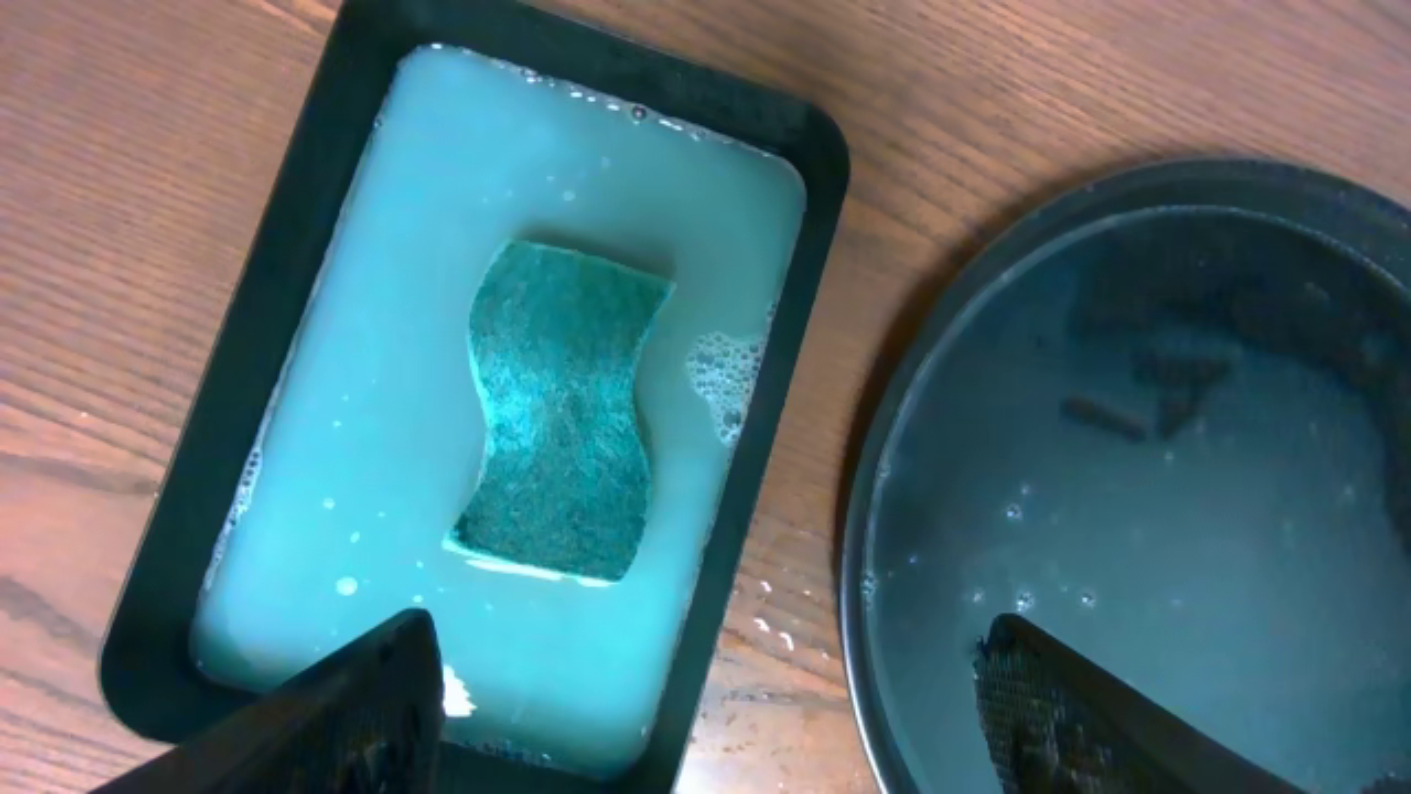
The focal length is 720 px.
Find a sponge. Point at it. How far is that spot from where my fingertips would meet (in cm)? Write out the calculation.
Where the fingertips would meet: at (705, 651), depth ~ 9.5 cm
Sponge: at (565, 307), depth ~ 25.5 cm
Ahead = object depth - fingertip depth = 25.5 - 9.5 = 16.0 cm
Right of the fingertips ~ -5.1 cm
Down from the fingertips ~ -6.6 cm
Distance = sqrt(ahead**2 + right**2 + down**2) = sqrt(16.0**2 + (-5.1)**2 + (-6.6)**2) = 18.0 cm
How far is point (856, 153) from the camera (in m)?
0.309
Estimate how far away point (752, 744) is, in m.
0.287
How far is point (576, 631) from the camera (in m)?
0.274
